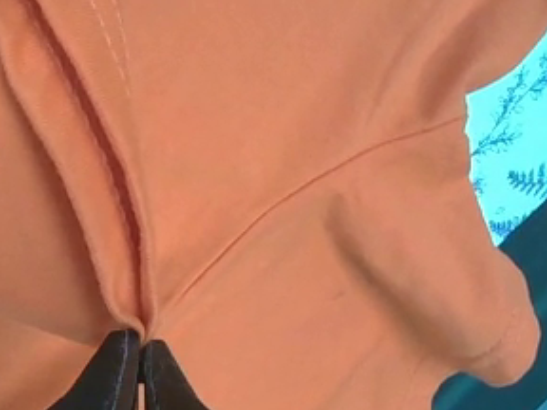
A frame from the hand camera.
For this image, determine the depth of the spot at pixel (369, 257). 25.4 centimetres
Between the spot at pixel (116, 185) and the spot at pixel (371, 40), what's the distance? 10.4 centimetres
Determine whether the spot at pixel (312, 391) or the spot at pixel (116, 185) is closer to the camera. the spot at pixel (116, 185)
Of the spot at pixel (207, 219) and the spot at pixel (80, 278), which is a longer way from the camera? the spot at pixel (207, 219)
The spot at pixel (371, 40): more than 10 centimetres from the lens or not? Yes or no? yes
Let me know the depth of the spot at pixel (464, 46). 24.3 centimetres
